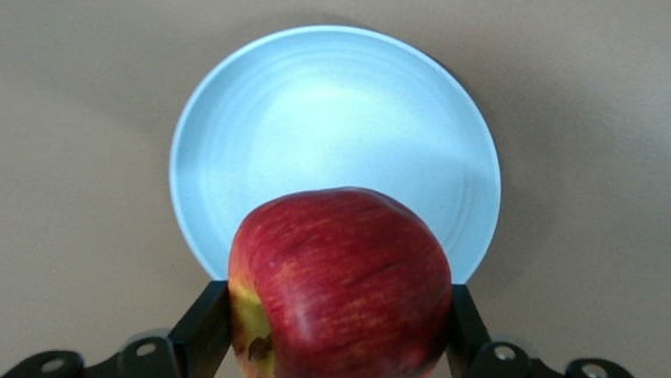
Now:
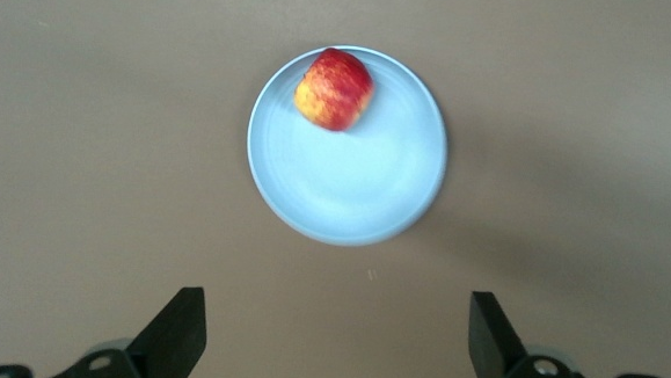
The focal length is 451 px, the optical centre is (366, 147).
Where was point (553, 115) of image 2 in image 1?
[669, 167]
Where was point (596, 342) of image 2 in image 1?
out of view
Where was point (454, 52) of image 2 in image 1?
[529, 50]
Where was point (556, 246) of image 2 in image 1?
[631, 349]
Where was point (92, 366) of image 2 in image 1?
on the gripper
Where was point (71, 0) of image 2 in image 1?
out of view
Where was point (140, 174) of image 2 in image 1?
[3, 190]
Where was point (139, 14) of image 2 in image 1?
out of view
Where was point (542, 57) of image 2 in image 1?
out of view
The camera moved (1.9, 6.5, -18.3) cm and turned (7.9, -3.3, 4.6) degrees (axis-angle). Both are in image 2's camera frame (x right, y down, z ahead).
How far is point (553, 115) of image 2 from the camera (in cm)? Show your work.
Same point in image 1: (669, 167)
Lens distortion: small
With the camera's turn undone = (669, 167) rotated by (-7.9, 3.3, -4.6) degrees = (716, 205)
Parallax in x = 716 − 553 = 163 px
Pixels from centre = 716 − 366 = 350 px
Depth = (focal length × move right − pixels from centre × move ahead) ÷ parallax = (451 × 1.9 − 350 × (-18.3)) ÷ 163 = (856.9 − (-6405)) ÷ 163 = 7261.9 ÷ 163 = 44.6 cm
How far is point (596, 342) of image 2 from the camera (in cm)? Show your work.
Same point in image 1: out of view, so can't triangulate
Estimated depth ≈ 47.7 cm
